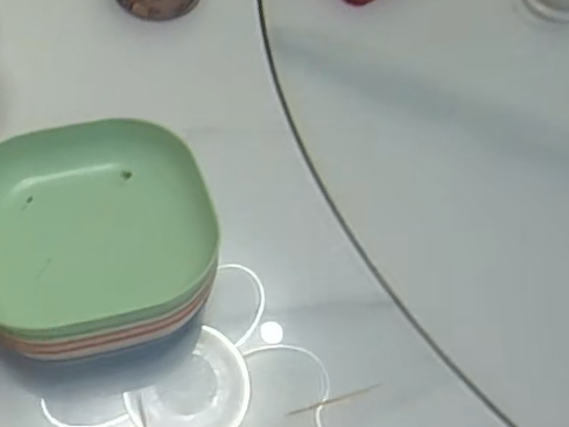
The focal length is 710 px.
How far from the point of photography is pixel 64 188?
422 mm

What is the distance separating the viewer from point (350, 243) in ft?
1.575

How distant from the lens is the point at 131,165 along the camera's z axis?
43.0cm

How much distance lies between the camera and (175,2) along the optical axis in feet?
1.692

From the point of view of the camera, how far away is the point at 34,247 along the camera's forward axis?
412 millimetres

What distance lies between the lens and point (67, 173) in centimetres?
42.3

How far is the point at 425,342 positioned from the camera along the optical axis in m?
0.452

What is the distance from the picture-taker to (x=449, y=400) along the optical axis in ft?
1.440

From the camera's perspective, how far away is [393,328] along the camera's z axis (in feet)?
1.513
